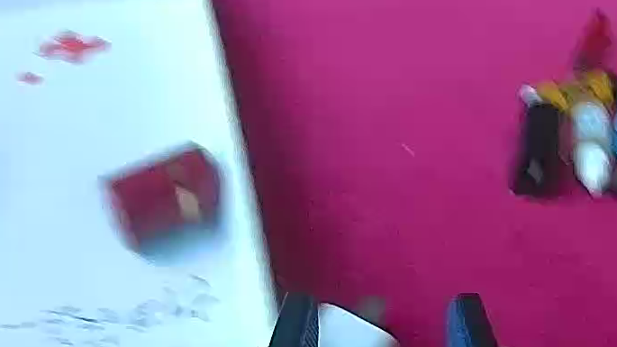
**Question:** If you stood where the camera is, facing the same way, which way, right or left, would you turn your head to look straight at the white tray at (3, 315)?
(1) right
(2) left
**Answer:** 2

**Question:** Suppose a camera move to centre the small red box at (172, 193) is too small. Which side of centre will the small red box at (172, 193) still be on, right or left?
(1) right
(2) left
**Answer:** 2

